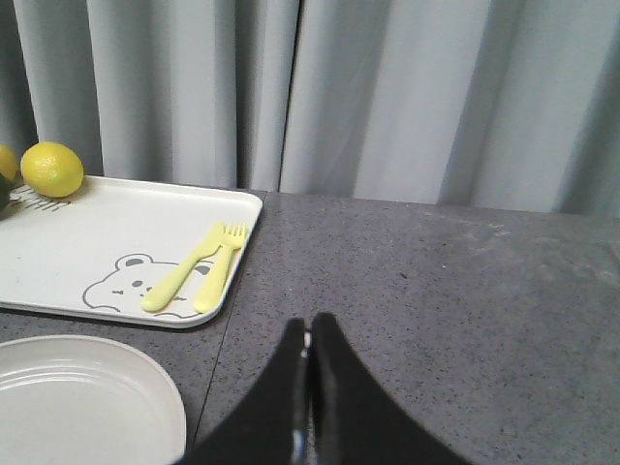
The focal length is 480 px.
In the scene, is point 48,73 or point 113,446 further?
point 48,73

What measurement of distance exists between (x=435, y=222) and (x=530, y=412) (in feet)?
0.995

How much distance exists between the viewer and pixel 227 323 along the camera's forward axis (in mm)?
418

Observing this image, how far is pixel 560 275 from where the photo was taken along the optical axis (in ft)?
1.746

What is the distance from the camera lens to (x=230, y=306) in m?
0.437

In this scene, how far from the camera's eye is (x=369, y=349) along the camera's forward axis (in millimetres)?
402

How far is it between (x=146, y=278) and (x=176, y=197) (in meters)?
0.185

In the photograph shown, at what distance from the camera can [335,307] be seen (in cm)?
44.8

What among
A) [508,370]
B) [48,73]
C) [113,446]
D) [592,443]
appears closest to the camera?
[113,446]

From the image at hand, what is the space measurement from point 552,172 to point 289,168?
365mm

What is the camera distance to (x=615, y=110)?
2.113 ft

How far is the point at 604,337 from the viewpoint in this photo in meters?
0.440

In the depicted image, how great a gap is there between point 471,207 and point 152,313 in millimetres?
464

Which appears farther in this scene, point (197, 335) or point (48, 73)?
point (48, 73)

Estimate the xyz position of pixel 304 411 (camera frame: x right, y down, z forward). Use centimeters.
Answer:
(0.0, 3.1, 7.7)

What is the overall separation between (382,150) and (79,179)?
0.399 m

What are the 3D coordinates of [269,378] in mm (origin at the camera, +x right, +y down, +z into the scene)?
(-7, 28, 85)

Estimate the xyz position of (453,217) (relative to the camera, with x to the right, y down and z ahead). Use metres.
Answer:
(0.197, -0.005, 0.644)

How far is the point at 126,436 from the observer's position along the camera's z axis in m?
0.313

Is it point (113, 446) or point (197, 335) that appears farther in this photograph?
point (197, 335)

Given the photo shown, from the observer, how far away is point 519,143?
667mm

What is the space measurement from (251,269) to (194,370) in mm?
145

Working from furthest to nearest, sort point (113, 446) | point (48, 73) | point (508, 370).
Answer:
point (48, 73)
point (508, 370)
point (113, 446)
